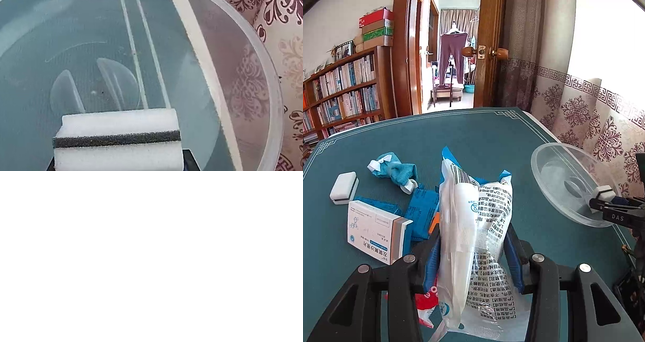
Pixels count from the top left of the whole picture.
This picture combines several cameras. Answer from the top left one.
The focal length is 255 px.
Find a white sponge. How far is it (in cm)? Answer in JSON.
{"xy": [118, 155], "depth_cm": 9.6}
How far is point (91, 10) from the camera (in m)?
0.20
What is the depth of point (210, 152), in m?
0.14
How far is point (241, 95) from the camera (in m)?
0.16
